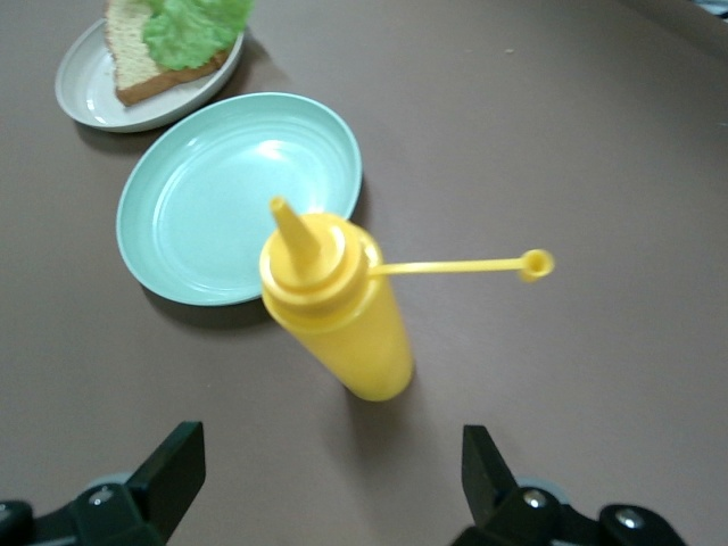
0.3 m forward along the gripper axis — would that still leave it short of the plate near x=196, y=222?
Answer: Nope.
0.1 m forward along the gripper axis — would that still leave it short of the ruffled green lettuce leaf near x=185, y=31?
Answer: Yep.
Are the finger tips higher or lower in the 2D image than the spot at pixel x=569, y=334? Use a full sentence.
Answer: The finger tips are lower in the 2D image.
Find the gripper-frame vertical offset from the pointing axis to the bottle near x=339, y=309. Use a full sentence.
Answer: To bring the jaws onto the bottle near x=339, y=309 vertically in the wrist view, the gripper should travel 0.048 m up.
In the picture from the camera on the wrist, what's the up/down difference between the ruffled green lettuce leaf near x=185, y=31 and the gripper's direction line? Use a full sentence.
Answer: Viewed through the wrist-mounted camera, the ruffled green lettuce leaf near x=185, y=31 is displaced vertically from the gripper's boresight by 0.264 m up.
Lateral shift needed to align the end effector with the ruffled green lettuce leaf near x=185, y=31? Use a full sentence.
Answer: Centering the tool tip on the ruffled green lettuce leaf near x=185, y=31 calls for a sideways translation of 0.161 m to the left.
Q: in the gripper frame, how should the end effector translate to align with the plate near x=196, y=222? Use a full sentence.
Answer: Aligning the claw with the plate near x=196, y=222 in the gripper's frame takes 0.125 m to the left and 0.079 m up.
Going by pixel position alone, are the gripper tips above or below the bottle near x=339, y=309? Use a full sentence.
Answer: The gripper tips appear below the bottle near x=339, y=309 in the photo.
